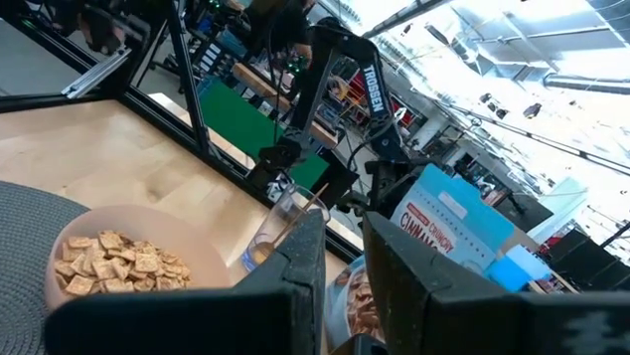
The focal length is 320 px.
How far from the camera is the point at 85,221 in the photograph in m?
0.317

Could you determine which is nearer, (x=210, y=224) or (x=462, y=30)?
(x=210, y=224)

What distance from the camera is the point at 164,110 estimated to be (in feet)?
2.377

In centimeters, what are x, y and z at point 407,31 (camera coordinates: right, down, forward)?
(132.3, -208.2, 459.3)

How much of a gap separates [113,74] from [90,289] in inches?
20.60

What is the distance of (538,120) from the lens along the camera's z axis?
4.344 m

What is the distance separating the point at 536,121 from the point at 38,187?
5224 millimetres

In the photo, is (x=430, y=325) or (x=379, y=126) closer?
(x=430, y=325)

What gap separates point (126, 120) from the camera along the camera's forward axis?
644 millimetres

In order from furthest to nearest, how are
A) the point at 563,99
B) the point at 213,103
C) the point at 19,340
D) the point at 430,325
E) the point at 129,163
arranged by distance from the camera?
the point at 563,99 > the point at 213,103 > the point at 129,163 > the point at 19,340 > the point at 430,325

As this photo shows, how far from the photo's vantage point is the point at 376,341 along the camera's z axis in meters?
0.299

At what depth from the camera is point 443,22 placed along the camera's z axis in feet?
14.697

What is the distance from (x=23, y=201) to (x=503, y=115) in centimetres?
515.6

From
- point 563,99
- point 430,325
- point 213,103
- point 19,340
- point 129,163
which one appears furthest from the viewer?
point 563,99

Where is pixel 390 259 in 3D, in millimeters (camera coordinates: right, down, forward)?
(19, 21, 83)

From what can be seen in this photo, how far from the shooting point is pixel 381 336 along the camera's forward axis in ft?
1.411

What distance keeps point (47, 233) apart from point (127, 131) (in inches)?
12.30

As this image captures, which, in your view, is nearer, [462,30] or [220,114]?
[220,114]

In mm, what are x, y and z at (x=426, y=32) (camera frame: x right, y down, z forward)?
(1581, -2052, 4557)

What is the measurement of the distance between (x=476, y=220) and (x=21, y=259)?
49.2cm

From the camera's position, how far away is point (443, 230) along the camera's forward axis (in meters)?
0.437

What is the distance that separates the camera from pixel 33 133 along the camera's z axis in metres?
0.454

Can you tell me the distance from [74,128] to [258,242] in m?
0.352
